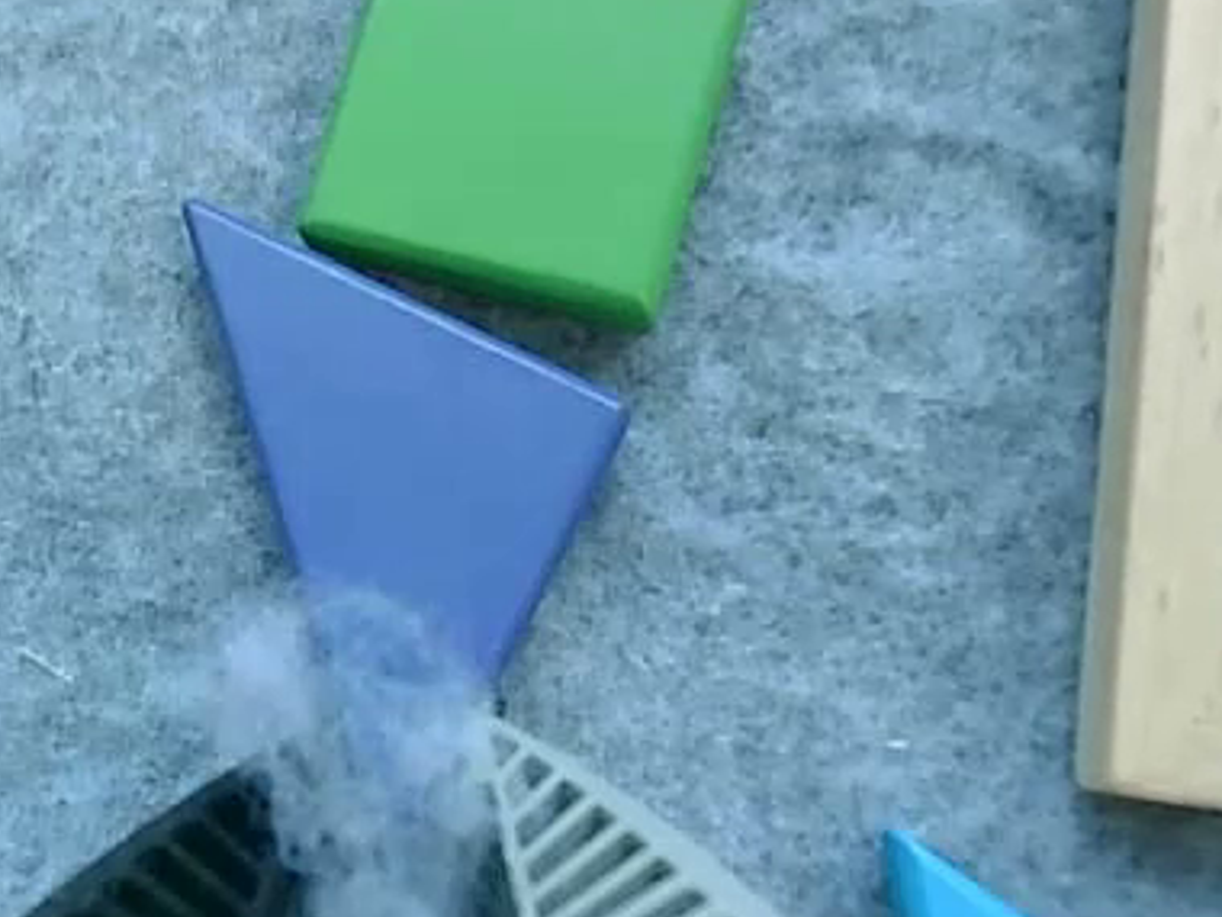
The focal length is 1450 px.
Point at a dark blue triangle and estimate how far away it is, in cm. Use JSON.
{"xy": [413, 439], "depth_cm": 13.1}
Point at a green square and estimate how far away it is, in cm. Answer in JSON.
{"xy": [525, 104], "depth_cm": 13.3}
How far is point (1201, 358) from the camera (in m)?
0.125
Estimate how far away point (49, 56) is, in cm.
14.9
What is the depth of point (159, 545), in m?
0.140
